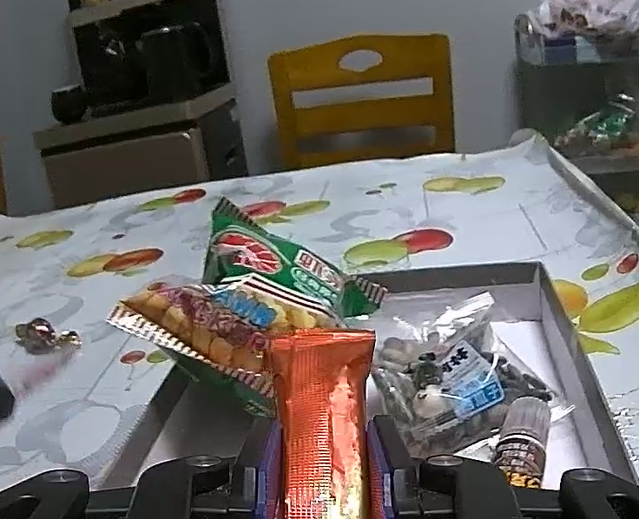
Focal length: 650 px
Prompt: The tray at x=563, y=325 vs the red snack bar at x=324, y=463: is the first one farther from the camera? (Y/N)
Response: Y

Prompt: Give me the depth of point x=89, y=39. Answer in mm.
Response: Depth: 1551 mm.

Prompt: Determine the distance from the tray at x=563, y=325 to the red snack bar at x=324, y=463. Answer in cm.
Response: Around 21.9 cm, point to point.

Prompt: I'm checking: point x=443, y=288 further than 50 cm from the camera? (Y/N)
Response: N

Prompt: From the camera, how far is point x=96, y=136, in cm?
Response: I'd estimate 137.4 cm.

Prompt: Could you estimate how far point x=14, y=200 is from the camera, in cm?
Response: Roughly 179.3 cm.

